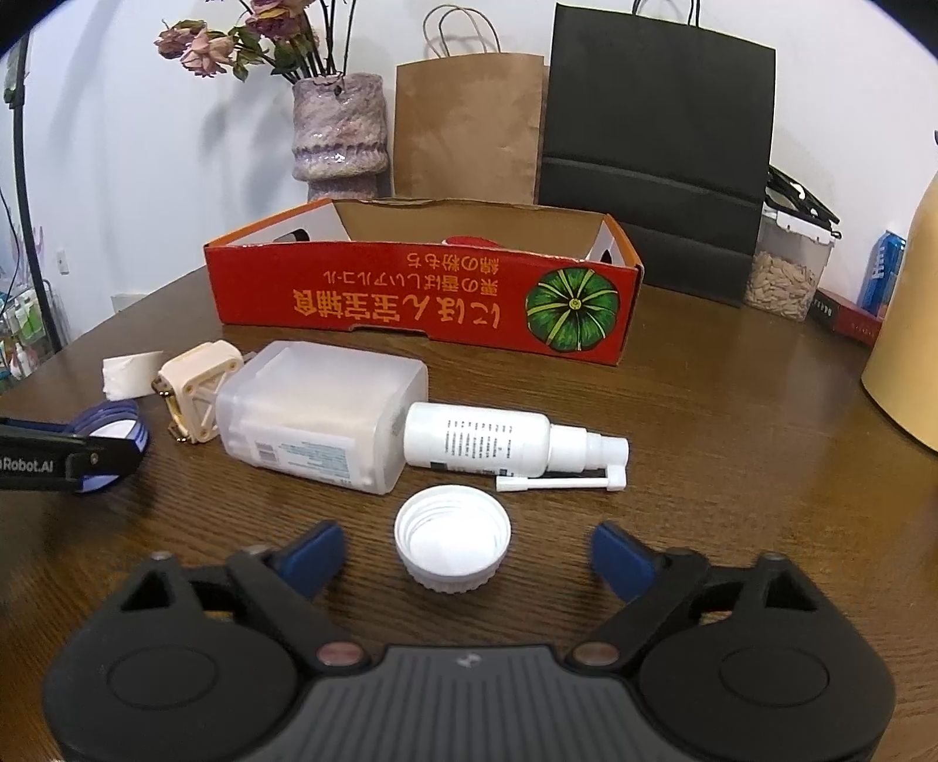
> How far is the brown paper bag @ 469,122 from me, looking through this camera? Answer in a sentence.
The brown paper bag @ 469,122 has a depth from the camera of 44 centimetres.
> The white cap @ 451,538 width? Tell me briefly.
The white cap @ 451,538 is roughly 4 centimetres across.
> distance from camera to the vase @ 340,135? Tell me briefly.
The vase @ 340,135 appears at a camera distance of 44 centimetres.
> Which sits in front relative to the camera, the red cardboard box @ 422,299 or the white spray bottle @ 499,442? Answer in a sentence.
From the camera's viewpoint, the closer of the red cardboard box @ 422,299 and the white spray bottle @ 499,442 is the white spray bottle.
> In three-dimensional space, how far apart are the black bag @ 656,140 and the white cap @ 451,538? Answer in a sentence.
The 3D distance between the black bag @ 656,140 and the white cap @ 451,538 comes to 45 centimetres.
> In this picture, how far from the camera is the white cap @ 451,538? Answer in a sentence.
In camera coordinates, the white cap @ 451,538 has a depth of 15 centimetres.
